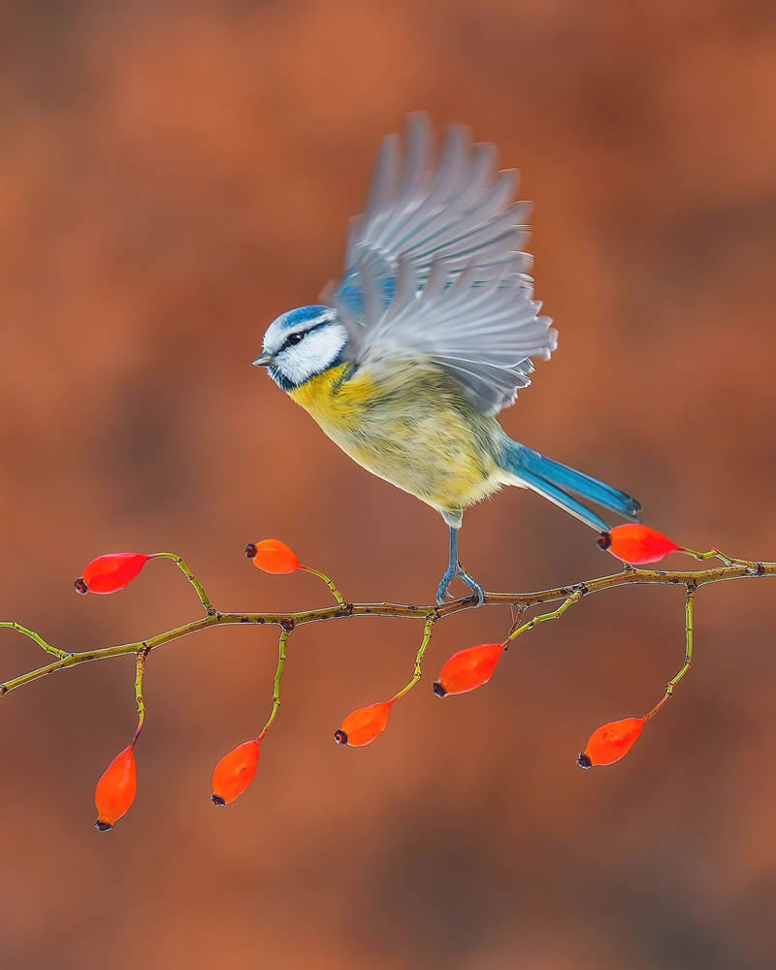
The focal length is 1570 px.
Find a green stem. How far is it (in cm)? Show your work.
Pixel: (687, 652)
Endpoints: (650, 720), (695, 587)
Size in the image = sqrt((695 - 650)**2 + (720 - 587)**2) = 140 px
Real size ~ 3.4 cm
Depth = focal length * real size / size in the image = 1570 * 3.4 / 140 = 38.1 cm
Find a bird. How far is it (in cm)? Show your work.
Pixel: (432, 337)
Endpoints: (408, 115), (478, 604)
Size in the image = sqrt((478 - 408)**2 + (604 - 115)**2) = 494 px
Real size ~ 12.2 cm
Depth = focal length * real size / size in the image = 1570 * 12.2 / 494 = 38.8 cm
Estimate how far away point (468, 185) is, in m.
0.365
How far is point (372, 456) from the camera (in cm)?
40.8
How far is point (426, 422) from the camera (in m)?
0.411
